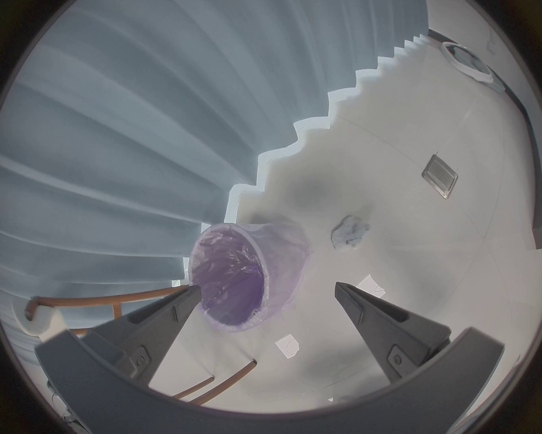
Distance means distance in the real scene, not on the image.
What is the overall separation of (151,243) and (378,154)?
841 millimetres

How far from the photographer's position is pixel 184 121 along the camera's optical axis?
24.8cm

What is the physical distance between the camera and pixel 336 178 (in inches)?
17.70

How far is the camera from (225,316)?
0.895 ft

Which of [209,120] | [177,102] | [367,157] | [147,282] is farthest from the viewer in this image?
[147,282]

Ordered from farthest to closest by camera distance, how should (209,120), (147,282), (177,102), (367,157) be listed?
(147,282), (367,157), (209,120), (177,102)

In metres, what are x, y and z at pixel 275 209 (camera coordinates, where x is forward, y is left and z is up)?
(0.528, -0.017, 0.026)

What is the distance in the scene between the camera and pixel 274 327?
43.5 centimetres

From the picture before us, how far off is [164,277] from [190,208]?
0.403 meters

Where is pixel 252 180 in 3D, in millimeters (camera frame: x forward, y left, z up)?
(523, 67, 135)

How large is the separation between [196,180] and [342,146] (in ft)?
1.699

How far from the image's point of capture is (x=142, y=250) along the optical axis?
0.395m

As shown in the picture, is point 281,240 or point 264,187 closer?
point 281,240

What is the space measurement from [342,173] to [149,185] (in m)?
0.573

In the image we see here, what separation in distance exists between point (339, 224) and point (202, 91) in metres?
0.518

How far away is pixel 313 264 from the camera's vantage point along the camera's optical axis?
1.420 feet

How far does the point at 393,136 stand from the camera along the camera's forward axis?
1.229 ft

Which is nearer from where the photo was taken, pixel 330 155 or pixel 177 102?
pixel 177 102

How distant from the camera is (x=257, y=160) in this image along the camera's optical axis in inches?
21.80

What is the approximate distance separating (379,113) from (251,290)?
0.753 meters

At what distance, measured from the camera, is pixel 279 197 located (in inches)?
20.79

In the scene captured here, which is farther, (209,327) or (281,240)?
(209,327)

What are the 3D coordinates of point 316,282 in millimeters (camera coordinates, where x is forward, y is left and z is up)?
(416, -142, -201)
